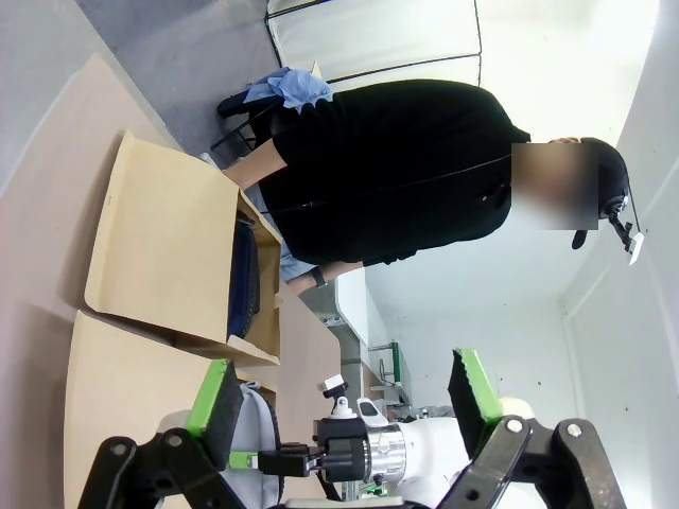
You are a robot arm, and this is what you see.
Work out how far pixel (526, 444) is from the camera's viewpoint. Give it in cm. 9.1 cm
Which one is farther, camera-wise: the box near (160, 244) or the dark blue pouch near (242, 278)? The dark blue pouch
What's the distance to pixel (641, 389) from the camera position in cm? 191.2 cm
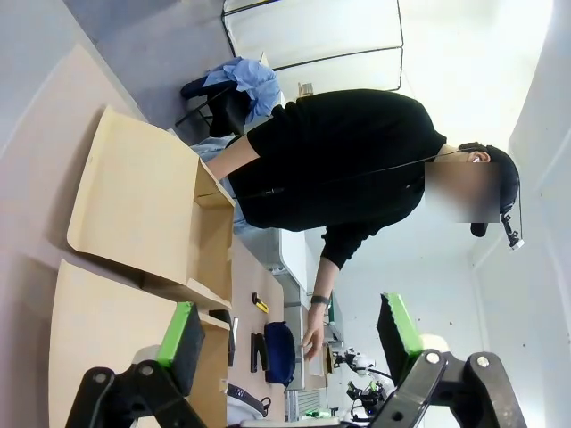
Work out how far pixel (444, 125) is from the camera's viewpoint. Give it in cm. 297.0 cm
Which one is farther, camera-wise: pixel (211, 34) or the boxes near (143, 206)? Pixel (211, 34)
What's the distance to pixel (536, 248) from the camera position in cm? 208.4 cm
